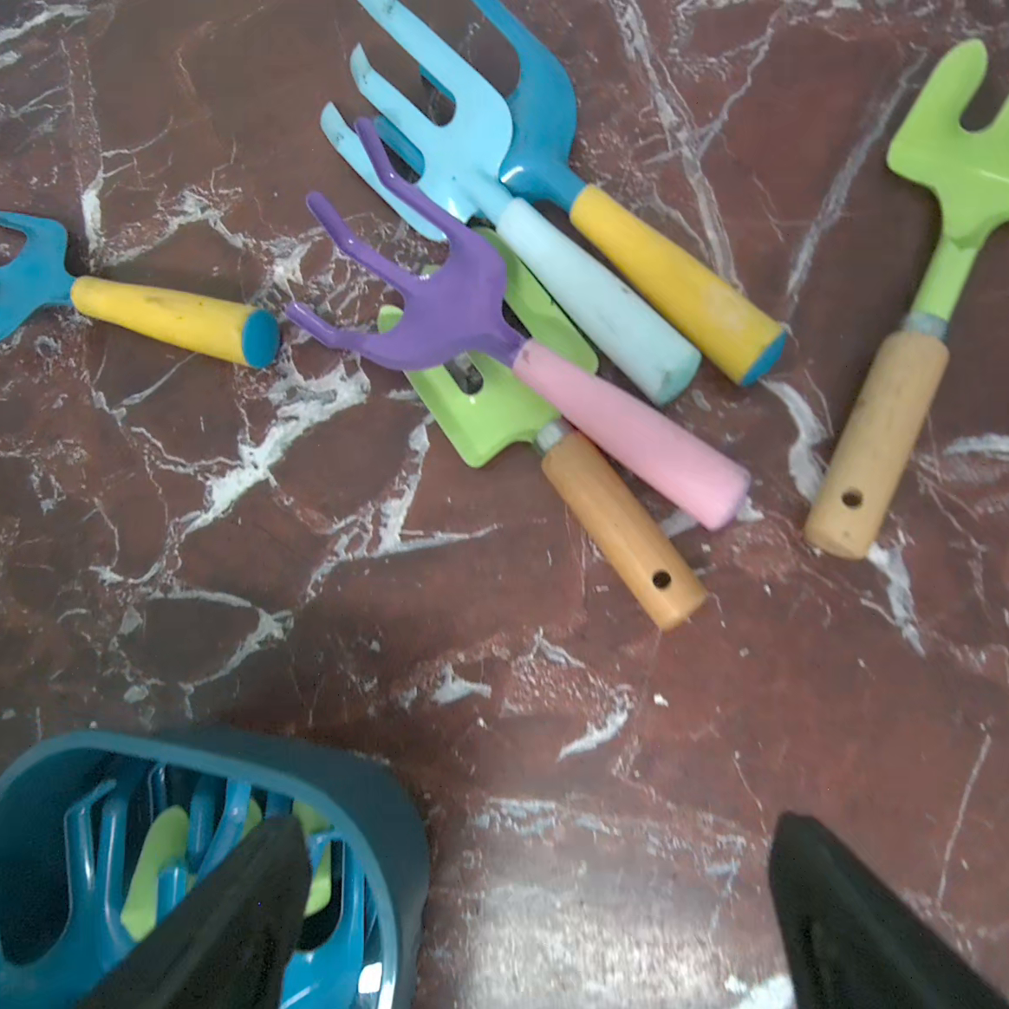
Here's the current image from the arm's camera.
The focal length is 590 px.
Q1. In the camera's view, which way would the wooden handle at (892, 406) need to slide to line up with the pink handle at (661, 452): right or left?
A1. left

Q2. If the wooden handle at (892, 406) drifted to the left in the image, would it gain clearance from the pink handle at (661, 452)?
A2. no

